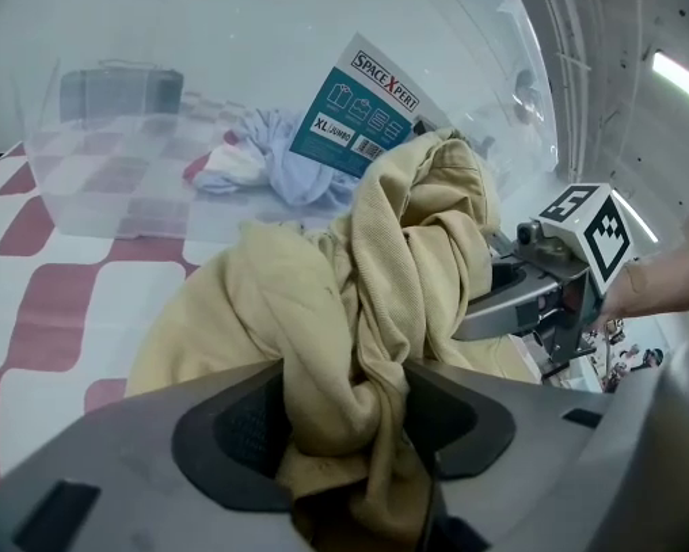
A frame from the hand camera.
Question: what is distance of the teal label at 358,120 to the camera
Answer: 12.7 cm

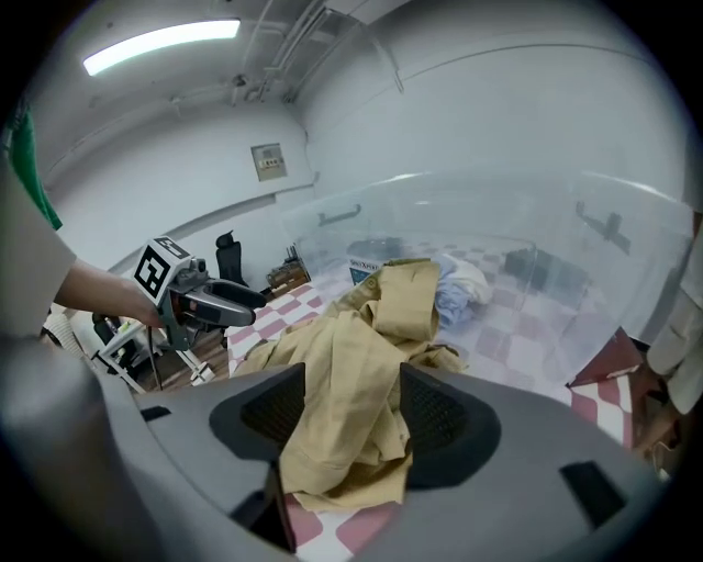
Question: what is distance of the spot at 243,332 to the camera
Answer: 47.1 cm

